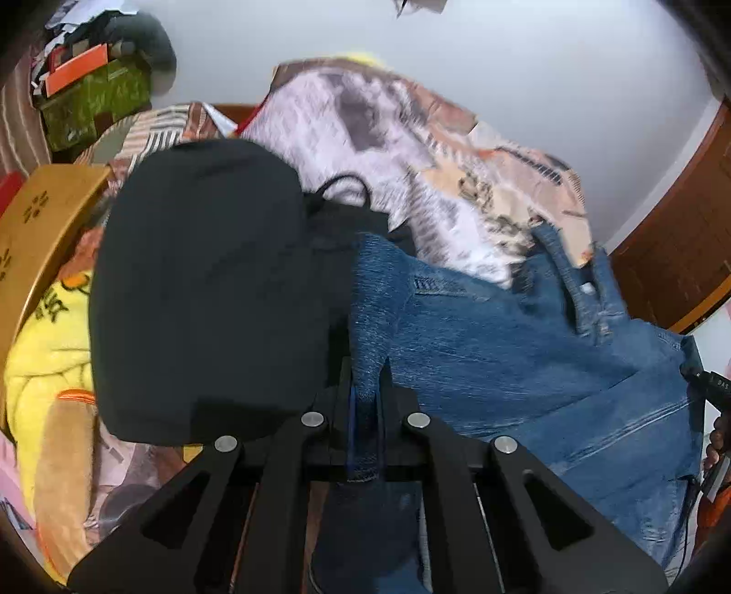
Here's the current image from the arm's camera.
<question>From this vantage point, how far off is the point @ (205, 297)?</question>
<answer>153 millimetres</answer>
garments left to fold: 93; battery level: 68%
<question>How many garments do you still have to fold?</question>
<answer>I still have 93 garments to fold.</answer>
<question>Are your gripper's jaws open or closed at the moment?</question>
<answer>Closed on the fabric</answer>
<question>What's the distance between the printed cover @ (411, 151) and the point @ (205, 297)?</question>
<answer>323 millimetres</answer>
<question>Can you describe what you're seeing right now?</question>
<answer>My gripper is holding a piece of blue denim clothing in a cluttered room, with a large dark object, patterned fabric and a yellow cloth behind it.</answer>
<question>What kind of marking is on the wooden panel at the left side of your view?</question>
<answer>Dark flower-like shapes</answer>
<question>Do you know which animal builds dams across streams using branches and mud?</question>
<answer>Beavers build dams across streams with branches and mud.</answer>
